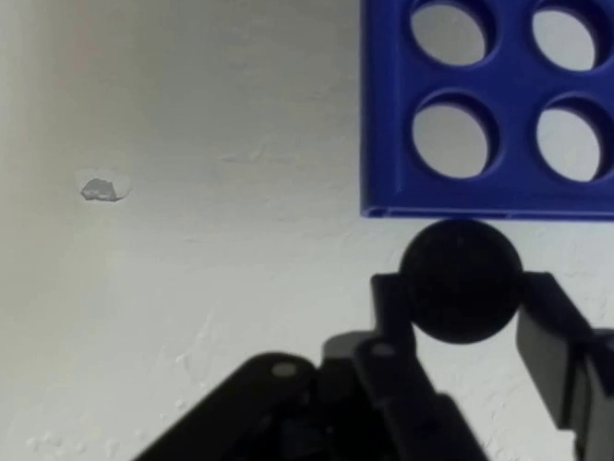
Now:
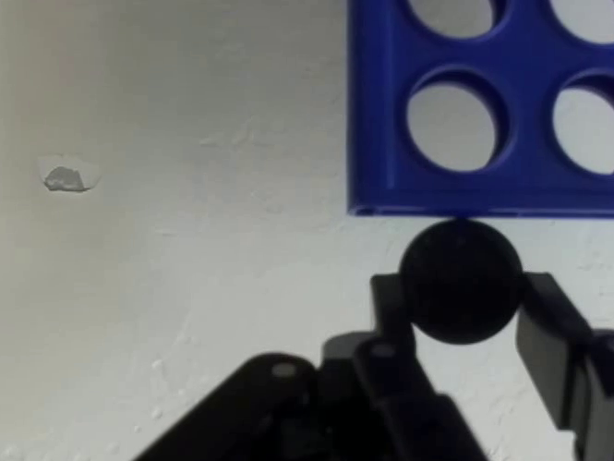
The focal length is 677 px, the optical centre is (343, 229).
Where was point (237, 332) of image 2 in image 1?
[253, 330]
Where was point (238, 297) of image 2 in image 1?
[254, 298]
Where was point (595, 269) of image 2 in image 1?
[579, 278]
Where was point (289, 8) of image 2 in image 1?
[301, 38]
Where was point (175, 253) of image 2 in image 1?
[198, 258]
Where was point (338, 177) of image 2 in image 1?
[347, 188]
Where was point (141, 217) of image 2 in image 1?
[168, 225]
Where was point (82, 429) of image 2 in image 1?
[113, 417]
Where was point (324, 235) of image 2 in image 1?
[332, 242]
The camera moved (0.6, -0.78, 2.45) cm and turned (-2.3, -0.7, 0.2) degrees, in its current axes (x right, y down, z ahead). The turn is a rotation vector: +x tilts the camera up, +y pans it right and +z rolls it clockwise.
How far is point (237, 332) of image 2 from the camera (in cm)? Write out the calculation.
In image 1: (253, 330)
Lens distortion: small
With the camera's turn undone = (253, 330) rotated by (2.3, 0.7, -0.2) degrees = (262, 303)
Parallax in y = 303 - 332 = -29 px
Pixels from centre = 303 - 229 = 74 px
Depth = (focal length × move down - pixels from centre × move ahead) / parallax = (677 × (-0.78) - 74 × 2.45) / (-29) = (-528.06 - 181.3) / (-29) = -709.36 / (-29) = 24.5 cm
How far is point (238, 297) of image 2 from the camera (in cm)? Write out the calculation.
In image 1: (254, 298)
Lens distortion: small
With the camera's turn undone = (254, 298) rotated by (2.3, 0.7, -0.2) degrees = (263, 271)
Parallax in y = 271 - 297 = -26 px
Pixels from centre = 271 - 229 = 42 px
Depth = (focal length × move down - pixels from centre × move ahead) / parallax = (677 × (-0.78) - 42 × 2.45) / (-26) = (-528.06 - 102.9) / (-26) = -630.96 / (-26) = 24.3 cm
